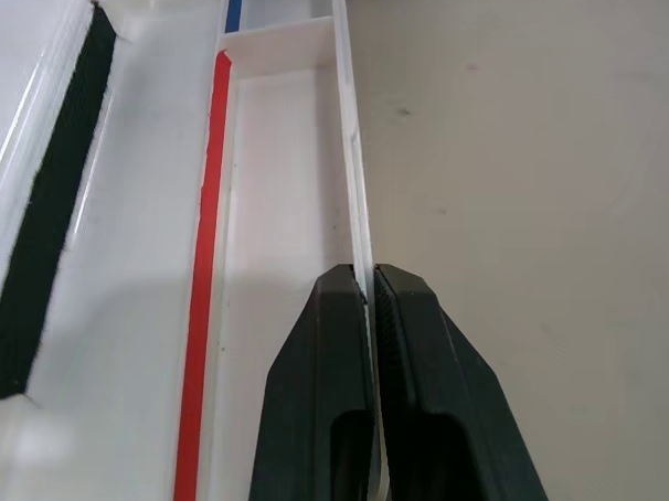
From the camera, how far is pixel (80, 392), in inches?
approx. 3.9 in
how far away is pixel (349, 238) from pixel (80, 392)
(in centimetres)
approx. 7.3 cm
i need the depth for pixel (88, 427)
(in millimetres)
approx. 96 mm
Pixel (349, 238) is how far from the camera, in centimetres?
approx. 10.7 cm
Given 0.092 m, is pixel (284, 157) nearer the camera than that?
no
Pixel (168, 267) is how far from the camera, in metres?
approx. 0.113 m
